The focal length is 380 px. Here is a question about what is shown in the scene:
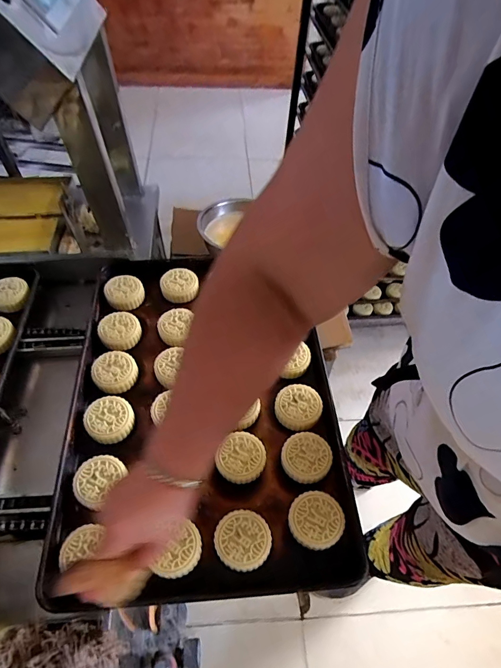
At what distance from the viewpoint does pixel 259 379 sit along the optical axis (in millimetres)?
345

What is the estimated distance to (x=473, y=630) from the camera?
36.45 inches

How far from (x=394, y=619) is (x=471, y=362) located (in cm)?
107.8

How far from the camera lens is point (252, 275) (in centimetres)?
31.4

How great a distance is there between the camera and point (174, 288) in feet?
2.42

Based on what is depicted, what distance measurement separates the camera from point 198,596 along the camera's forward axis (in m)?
0.40

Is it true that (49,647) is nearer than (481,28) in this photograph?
No

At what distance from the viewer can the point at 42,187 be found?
95.0 centimetres

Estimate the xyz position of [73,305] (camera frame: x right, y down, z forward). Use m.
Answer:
(-0.361, -0.051, 0.784)

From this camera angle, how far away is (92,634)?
0.40 meters

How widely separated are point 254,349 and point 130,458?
335 mm

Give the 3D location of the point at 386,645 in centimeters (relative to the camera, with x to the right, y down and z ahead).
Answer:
(36.8, 84.2, 90.9)

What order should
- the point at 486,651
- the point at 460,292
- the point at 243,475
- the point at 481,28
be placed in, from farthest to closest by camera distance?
the point at 486,651 > the point at 243,475 > the point at 460,292 > the point at 481,28

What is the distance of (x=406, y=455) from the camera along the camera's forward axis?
1.660 feet

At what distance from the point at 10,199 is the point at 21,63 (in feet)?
0.85

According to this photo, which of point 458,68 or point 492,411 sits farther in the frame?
point 492,411

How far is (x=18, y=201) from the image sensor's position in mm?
920

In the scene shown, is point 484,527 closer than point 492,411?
No

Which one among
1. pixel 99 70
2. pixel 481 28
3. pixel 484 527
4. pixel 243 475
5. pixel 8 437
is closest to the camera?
pixel 481 28

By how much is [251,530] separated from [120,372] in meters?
0.32

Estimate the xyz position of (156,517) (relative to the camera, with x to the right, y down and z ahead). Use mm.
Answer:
(-87, 171, 327)

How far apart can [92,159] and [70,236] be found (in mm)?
160

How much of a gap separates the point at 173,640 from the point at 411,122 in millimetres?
831
